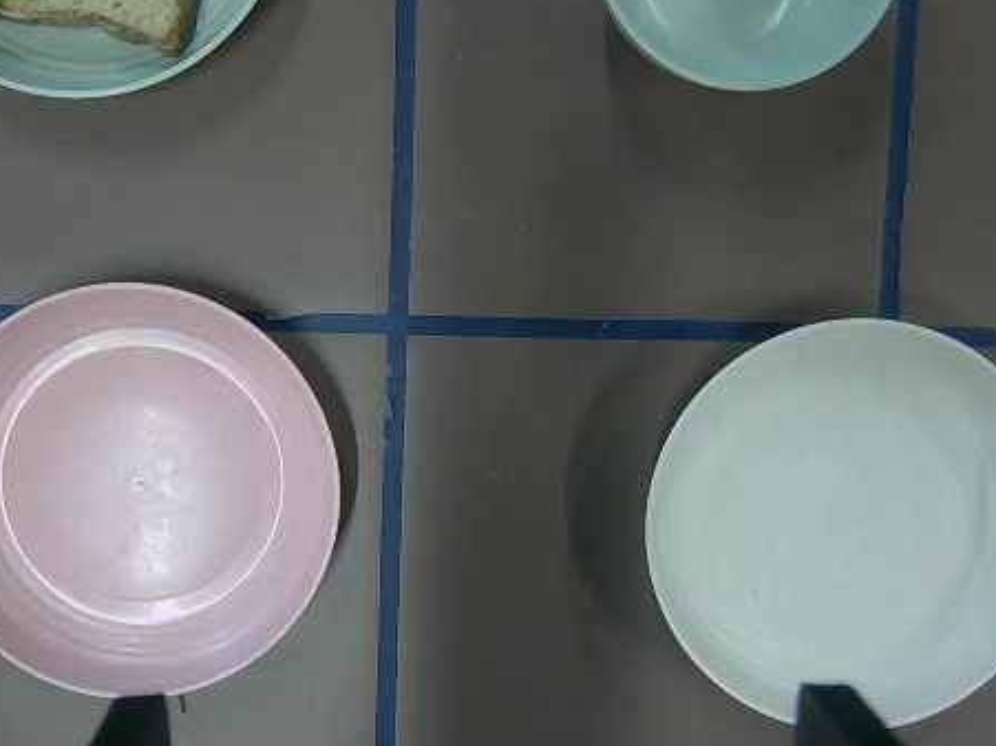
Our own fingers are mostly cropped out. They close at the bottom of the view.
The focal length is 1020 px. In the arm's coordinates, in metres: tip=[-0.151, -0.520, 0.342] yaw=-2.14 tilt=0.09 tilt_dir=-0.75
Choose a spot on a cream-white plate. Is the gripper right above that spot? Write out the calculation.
Cream-white plate: at (855, 508)
Spot straight below the gripper: (416, 441)
Offset right in the picture ≈ 0.217 m
Offset up in the picture ≈ -0.036 m
Picture right, in the arm's axes = (cos(yaw), sin(yaw)) = (cos(-2.14), sin(-2.14)) = (-0.539, -0.842)
Picture up, in the arm's axes = (-sin(yaw), cos(yaw)) = (0.842, -0.539)
Move = offset right * picture right + offset up * picture up = 0.217 * (-0.539, -0.842) + (-0.036) * (0.842, -0.539) = (-0.147, -0.163) m
Target = tip + move = (-0.151, -0.520) + (-0.147, -0.163) = (-0.298, -0.683) m
Distance to move = sqrt((-0.147)^2 + (-0.163)^2) = 0.219 m
Lined up (within 0.02 m)? 0.219 >= 0.02, so no
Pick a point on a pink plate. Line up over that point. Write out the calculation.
Pink plate: at (129, 457)
Spot straight below the gripper: (416, 441)
Offset right in the picture ≈ -0.144 m
Offset up in the picture ≈ -0.004 m
Picture right, in the arm's axes = (cos(yaw), sin(yaw)) = (cos(-2.14), sin(-2.14)) = (-0.539, -0.842)
Picture up, in the arm's axes = (-sin(yaw), cos(yaw)) = (0.842, -0.539)
Move = offset right * picture right + offset up * picture up = -0.144 * (-0.539, -0.842) + (-0.004) * (0.842, -0.539) = (0.074, 0.123) m
Target = tip + move = (-0.151, -0.520) + (0.074, 0.123) = (-0.077, -0.397) m
Distance to move = sqrt(0.074^2 + 0.123^2) = 0.144 m
Lined up before the move (within 0.02 m)? 0.144 >= 0.02, so no
